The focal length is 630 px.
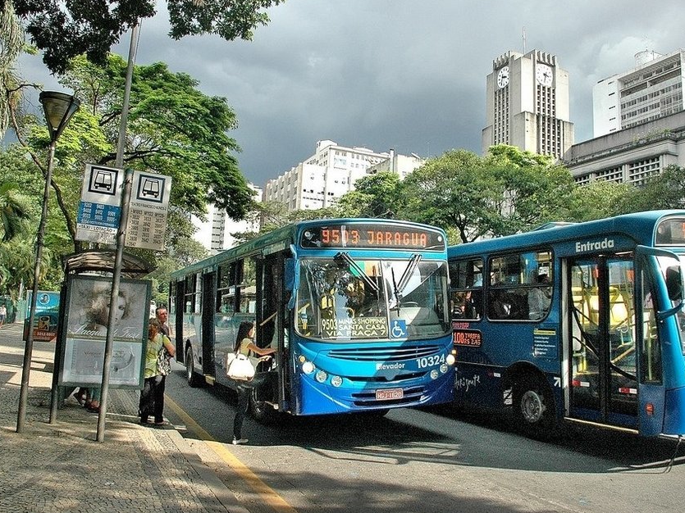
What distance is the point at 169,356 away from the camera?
9.92 m

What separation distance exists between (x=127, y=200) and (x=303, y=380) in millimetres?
3187

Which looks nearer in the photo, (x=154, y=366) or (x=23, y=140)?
(x=154, y=366)

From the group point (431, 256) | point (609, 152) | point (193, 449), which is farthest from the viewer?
point (609, 152)

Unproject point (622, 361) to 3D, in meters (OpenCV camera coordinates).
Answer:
(3.35, 1.26, 7.41)

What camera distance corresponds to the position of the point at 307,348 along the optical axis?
26.6ft

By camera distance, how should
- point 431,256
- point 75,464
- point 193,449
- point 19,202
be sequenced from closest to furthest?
point 75,464 < point 193,449 < point 431,256 < point 19,202

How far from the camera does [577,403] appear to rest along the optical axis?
805 centimetres

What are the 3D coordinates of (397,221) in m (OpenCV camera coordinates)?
(0.79, -0.50, 9.01)

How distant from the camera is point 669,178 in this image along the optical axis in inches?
1015

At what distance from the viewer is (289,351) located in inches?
325

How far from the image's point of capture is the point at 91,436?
7917mm

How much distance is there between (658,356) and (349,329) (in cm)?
371

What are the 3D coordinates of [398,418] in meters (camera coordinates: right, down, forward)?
(0.96, 2.77, 10.72)

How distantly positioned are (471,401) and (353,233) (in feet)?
12.1

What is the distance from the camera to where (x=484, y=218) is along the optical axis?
1147 inches

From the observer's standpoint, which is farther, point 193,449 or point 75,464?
point 193,449

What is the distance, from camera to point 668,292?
6.74m

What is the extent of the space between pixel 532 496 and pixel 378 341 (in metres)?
2.98

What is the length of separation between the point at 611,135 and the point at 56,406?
6215cm

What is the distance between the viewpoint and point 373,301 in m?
8.56

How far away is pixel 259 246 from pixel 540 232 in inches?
171

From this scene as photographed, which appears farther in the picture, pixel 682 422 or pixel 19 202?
pixel 19 202
